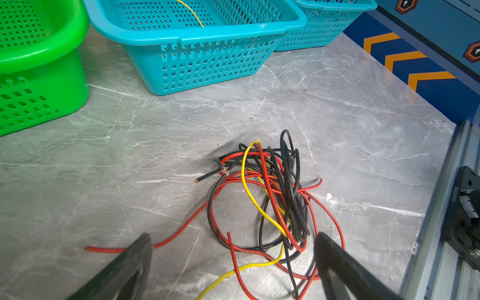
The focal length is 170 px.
Prompt: With the green basket at (44,27) as the reference, is the teal basket at (322,25) to its left or right in the image?
a: right
b: left
Response: a

Prompt: Which vertical direction in image space decreases the gripper's distance from the teal basket at (322,25)?
a: up
b: down
Response: a

